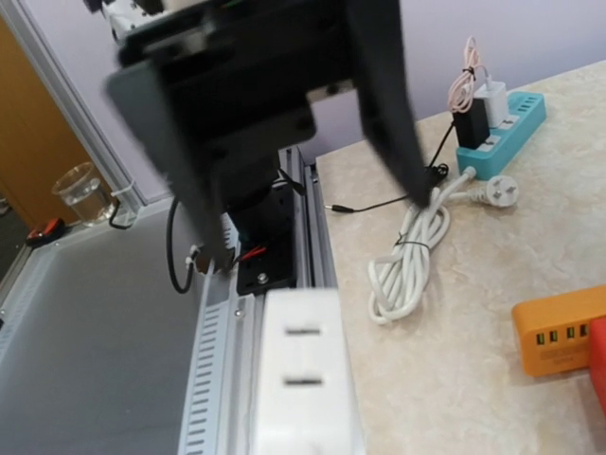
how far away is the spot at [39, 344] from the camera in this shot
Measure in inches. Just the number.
24.2
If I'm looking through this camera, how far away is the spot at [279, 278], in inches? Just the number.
20.6
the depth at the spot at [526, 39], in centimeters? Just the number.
67.1
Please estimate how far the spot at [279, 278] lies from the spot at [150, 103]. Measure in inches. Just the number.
15.0
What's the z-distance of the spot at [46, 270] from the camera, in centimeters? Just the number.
77.8
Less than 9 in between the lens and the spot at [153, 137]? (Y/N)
Y.
